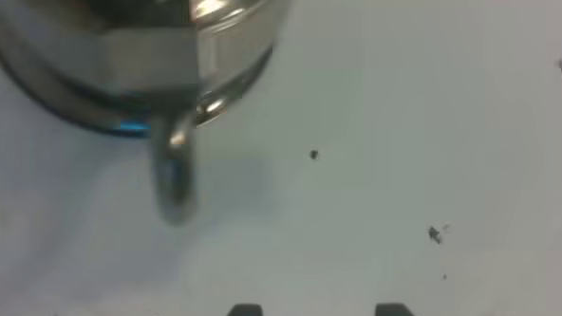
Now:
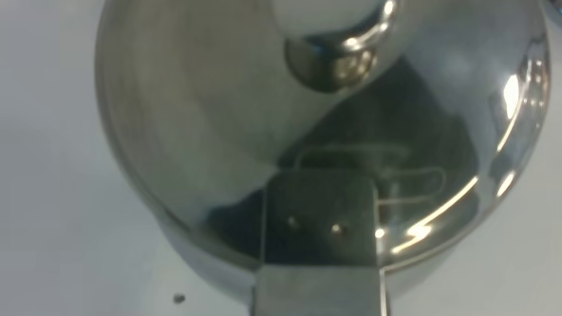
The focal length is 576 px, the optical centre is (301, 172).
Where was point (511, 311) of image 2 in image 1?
[371, 139]
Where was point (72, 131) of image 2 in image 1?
out of view
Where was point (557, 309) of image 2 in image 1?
[418, 131]
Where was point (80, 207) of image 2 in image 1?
out of view
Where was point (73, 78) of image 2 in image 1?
out of view
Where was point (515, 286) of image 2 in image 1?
[372, 110]
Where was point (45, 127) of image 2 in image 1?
out of view
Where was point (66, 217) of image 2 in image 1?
out of view
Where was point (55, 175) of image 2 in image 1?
out of view
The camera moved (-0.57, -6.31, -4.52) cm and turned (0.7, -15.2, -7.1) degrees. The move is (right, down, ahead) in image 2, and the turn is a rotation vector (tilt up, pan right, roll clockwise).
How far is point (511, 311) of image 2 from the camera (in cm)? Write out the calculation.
In image 1: (371, 139)
Lens distortion: small
With the camera's turn undone = (371, 139) rotated by (-0.7, 15.2, 7.1) degrees = (538, 163)
Parallax in y = 163 - 311 = -148 px
Pixels from centre = 163 - 172 = -9 px
Depth = (focal length * move down - pixels from centre * move ahead) / parallax = (576 * (-6.31) - (-9) * (-4.52)) / (-148) = (-3634.56 - 40.68) / (-148) = -3675.24 / (-148) = 24.8 cm
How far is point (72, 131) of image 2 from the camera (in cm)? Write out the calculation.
In image 1: out of view, so can't triangulate
Estimated depth ~ 25.2 cm
